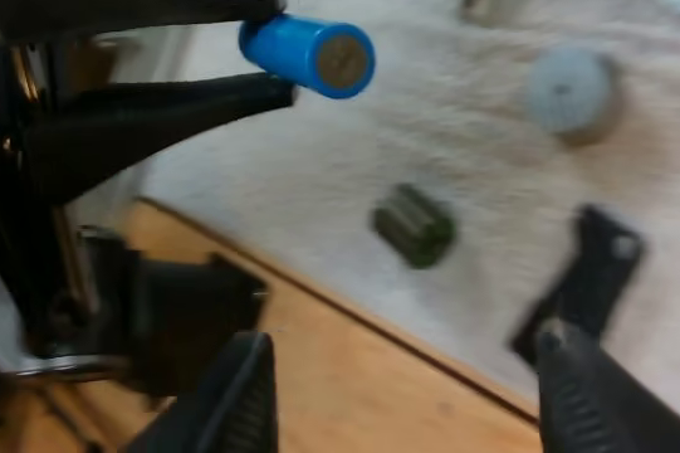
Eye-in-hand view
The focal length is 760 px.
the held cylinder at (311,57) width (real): 1.7 centimetres.
